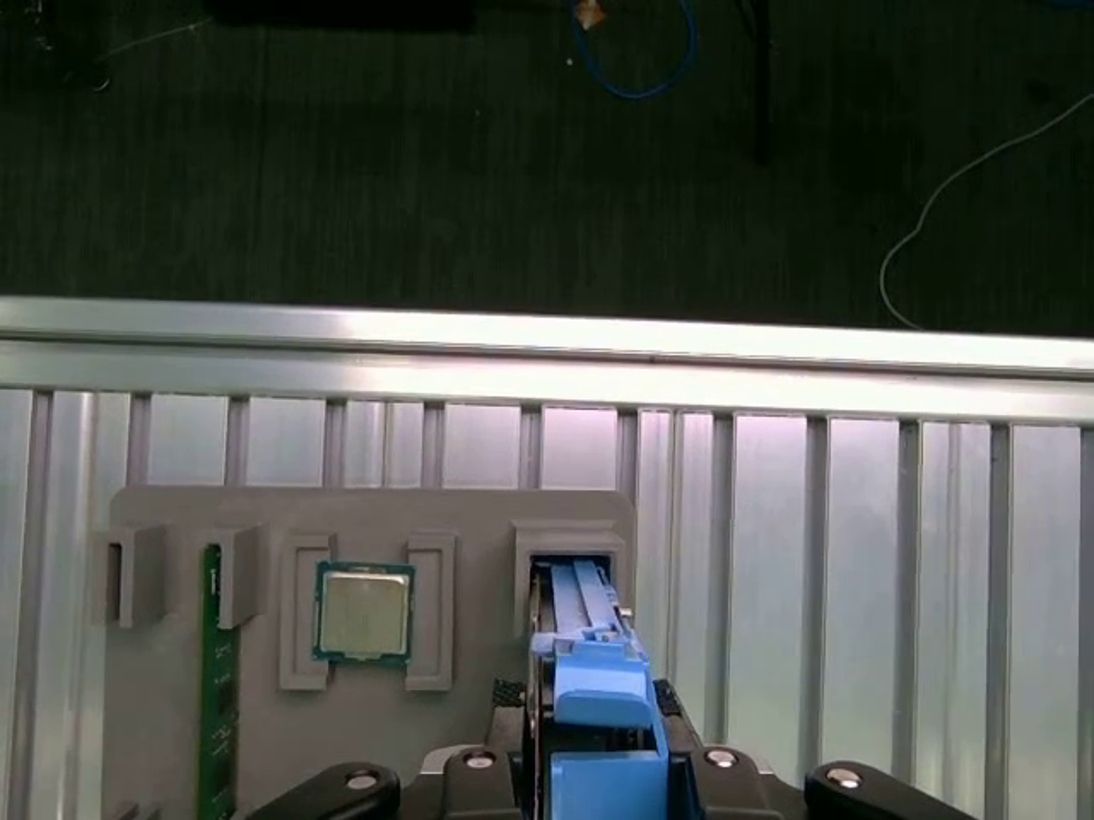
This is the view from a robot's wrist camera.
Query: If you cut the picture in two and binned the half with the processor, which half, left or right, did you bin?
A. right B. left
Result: B
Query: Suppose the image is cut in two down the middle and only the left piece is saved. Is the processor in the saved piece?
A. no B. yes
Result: B
